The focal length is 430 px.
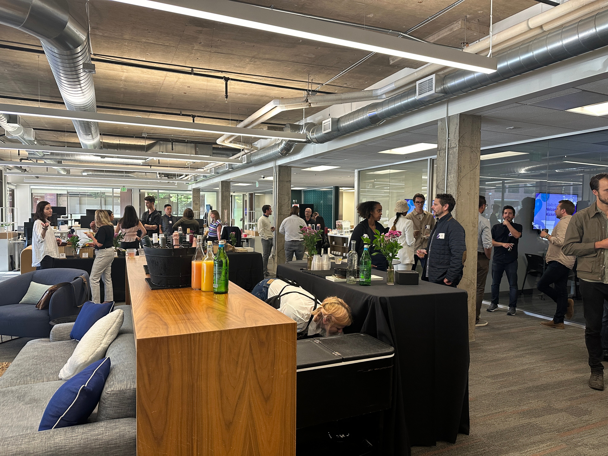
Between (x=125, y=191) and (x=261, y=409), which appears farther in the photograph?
(x=125, y=191)

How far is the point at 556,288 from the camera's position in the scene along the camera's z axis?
5668 millimetres

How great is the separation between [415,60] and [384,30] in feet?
1.58

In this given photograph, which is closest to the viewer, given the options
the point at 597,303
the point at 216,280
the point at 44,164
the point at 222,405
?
the point at 222,405

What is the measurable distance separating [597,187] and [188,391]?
3.71 meters

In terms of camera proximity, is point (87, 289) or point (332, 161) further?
point (332, 161)

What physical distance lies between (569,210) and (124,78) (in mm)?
6662

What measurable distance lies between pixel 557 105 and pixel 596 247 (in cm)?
210

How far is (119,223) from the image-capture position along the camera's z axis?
23.5ft

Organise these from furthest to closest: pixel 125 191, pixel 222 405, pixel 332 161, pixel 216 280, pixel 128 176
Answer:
pixel 125 191 > pixel 128 176 > pixel 332 161 > pixel 216 280 > pixel 222 405

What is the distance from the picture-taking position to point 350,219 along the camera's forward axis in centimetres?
2552

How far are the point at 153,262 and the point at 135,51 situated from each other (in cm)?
439

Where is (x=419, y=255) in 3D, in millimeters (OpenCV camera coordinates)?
(1392, 330, 5148)

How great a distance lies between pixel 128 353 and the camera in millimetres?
2268

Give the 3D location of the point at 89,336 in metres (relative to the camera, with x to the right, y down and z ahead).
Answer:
(-1.27, 0.64, 2.53)

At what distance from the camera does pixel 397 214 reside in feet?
19.0

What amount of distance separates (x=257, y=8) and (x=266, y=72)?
3745 millimetres

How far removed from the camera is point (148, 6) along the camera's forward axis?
92.9 inches

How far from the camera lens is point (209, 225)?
33.9 feet

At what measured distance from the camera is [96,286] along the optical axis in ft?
21.2

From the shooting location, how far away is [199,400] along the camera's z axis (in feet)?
5.01

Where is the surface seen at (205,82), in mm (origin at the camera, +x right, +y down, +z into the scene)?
(-1563, -2308, 6777)

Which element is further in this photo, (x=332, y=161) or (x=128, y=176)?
(x=128, y=176)
